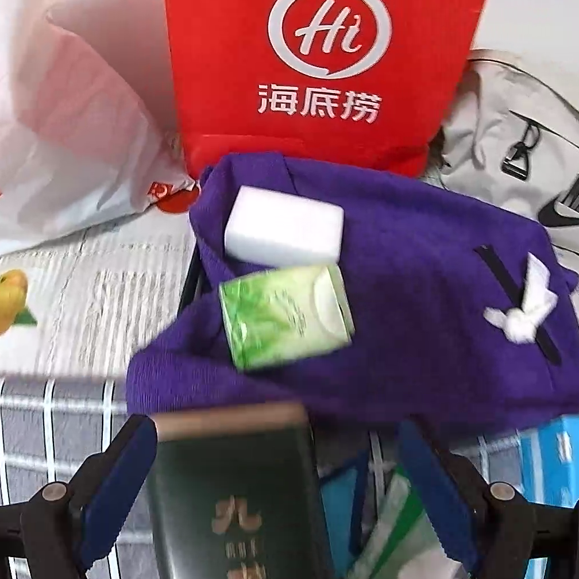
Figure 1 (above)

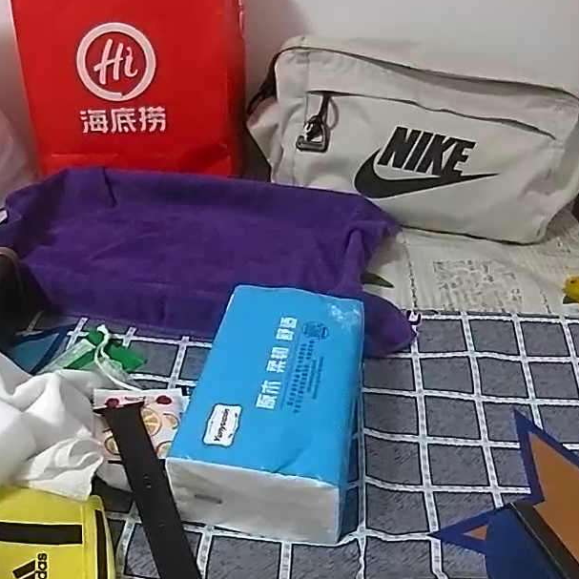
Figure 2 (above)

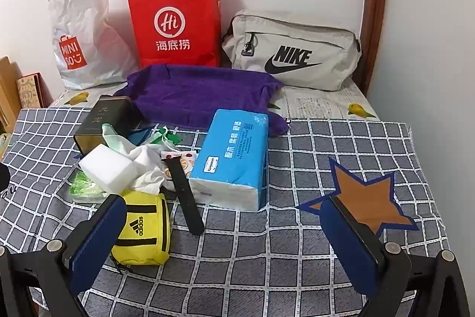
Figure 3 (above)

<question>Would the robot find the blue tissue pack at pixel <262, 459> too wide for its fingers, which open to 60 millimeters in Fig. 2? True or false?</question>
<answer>True.</answer>
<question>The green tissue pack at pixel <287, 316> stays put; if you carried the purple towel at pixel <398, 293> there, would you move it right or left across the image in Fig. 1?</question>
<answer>Left.</answer>
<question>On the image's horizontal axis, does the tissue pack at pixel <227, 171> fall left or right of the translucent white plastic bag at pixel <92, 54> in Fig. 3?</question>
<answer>Right.</answer>
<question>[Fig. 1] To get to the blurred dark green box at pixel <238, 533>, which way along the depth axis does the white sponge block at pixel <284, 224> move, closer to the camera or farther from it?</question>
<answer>Closer.</answer>
